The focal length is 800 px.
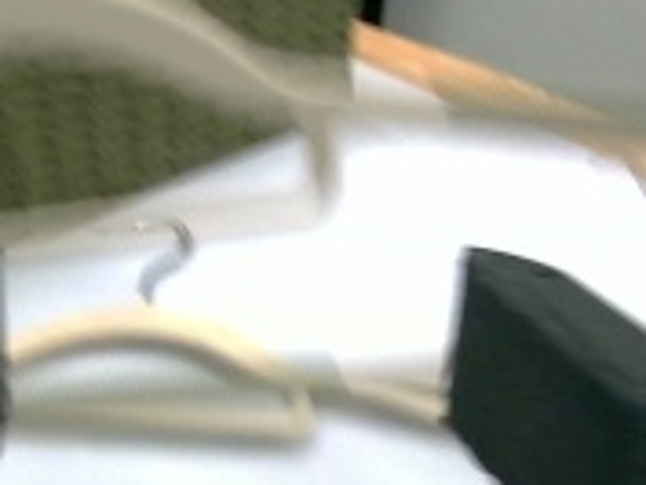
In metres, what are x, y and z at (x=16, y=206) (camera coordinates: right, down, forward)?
(-0.160, -0.019, 0.394)

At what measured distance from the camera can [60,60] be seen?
1.238ft

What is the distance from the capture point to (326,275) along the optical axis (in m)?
0.401

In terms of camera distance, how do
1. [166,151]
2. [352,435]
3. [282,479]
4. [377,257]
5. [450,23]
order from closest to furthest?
[282,479] → [352,435] → [377,257] → [166,151] → [450,23]

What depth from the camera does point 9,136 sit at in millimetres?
375

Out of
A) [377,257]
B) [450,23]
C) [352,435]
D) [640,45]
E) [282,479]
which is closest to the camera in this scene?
[282,479]

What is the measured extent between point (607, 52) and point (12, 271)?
1.401m

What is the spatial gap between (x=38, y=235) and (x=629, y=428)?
15.09 inches

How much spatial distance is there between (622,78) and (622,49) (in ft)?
0.176

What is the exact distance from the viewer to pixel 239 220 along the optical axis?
1.429 ft

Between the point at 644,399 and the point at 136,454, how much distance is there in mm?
257

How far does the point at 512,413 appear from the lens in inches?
3.58

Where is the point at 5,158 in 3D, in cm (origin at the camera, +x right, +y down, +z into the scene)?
(-15.9, -4.3, 37.8)

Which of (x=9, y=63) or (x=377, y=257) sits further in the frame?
(x=377, y=257)

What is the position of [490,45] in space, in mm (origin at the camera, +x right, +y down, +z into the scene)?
(327, -399, 1714)

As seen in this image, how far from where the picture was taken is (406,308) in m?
0.383

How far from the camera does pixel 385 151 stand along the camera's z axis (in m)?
0.504

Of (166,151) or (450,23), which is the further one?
(450,23)

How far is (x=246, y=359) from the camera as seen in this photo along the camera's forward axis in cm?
34.3

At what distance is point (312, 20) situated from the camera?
18.97 inches

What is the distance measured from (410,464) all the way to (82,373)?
14.1 centimetres

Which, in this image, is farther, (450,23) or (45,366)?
(450,23)
